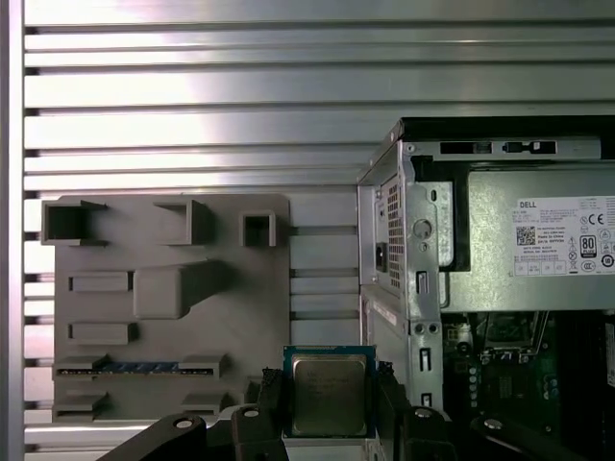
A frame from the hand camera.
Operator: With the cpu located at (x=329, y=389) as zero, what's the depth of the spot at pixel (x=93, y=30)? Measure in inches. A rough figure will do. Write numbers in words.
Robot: nine inches
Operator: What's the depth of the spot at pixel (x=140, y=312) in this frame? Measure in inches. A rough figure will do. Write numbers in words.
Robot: eight inches
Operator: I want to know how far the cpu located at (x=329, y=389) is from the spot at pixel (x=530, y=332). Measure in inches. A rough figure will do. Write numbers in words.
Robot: eleven inches
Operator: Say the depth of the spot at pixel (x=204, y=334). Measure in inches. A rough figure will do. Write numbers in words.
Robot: fourteen inches
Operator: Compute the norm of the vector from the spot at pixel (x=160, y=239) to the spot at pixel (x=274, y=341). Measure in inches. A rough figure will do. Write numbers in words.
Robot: six inches
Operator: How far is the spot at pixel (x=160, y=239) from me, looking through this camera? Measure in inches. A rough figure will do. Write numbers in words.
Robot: fourteen inches
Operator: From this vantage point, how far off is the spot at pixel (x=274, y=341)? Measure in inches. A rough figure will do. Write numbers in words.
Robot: fourteen inches
